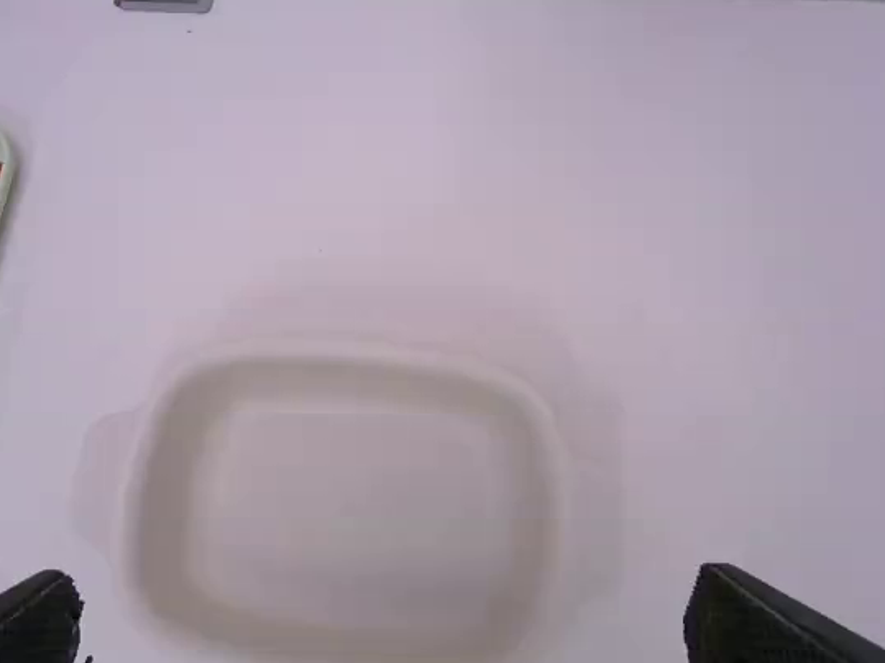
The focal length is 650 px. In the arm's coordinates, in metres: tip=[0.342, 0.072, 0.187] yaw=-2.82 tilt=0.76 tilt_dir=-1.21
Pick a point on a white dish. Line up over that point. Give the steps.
White dish: at (342, 501)
Going straight down, the gripper lands at: (406, 582)
Gap right in the picture ≈ -0.029 m
Gap up in the picture ≈ 0.038 m
Picture right, in the arm's axes = (cos(yaw), sin(yaw)) = (cos(-2.82), sin(-2.82)) = (-0.949, -0.316)
Picture up, in the arm's axes = (-sin(yaw), cos(yaw)) = (0.316, -0.949)
Move = gap right × picture right + gap up × picture up = -0.029 × (-0.949, -0.316) + 0.038 × (0.316, -0.949) = (0.040, -0.027) m
Goal = tip + move = (0.342, 0.072) + (0.040, -0.027) = (0.382, 0.045) m
Length of the move = √(0.040² + (-0.027)²) = 0.048 m
Lined up before moving (within 0.02 m)? 0.048 ≥ 0.02, so no
